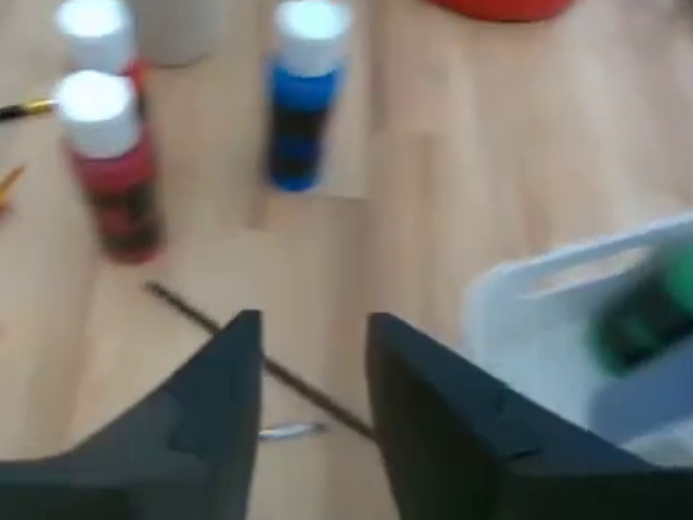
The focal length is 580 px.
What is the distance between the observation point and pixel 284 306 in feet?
0.92

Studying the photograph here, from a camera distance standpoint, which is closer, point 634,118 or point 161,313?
point 161,313

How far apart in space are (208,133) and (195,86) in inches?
1.49

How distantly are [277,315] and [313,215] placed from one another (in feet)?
0.20

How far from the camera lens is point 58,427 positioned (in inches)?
9.18

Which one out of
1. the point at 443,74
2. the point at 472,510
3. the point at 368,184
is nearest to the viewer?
the point at 472,510

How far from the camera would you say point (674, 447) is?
22.5 cm

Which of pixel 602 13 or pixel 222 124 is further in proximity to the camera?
pixel 602 13

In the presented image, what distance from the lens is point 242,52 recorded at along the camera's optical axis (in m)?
0.36

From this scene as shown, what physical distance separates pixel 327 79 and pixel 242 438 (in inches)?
8.18

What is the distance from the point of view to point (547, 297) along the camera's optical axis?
26.8 centimetres

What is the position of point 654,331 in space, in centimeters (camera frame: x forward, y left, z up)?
(25.7, -12.6, -3.0)

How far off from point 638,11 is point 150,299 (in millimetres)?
398

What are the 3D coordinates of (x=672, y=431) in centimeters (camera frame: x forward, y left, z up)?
(22.6, -11.7, -6.3)

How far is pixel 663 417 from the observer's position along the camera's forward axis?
0.770ft

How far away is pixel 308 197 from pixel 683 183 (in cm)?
22.1

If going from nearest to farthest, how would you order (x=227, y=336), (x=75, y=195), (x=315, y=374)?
1. (x=227, y=336)
2. (x=315, y=374)
3. (x=75, y=195)

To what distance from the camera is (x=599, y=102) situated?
0.39 metres

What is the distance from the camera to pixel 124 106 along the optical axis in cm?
20.3

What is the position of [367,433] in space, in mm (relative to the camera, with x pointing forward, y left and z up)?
(256, -8, -76)

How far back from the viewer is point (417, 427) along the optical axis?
82 millimetres

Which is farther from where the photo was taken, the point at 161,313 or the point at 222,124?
the point at 222,124

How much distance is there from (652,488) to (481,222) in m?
0.29
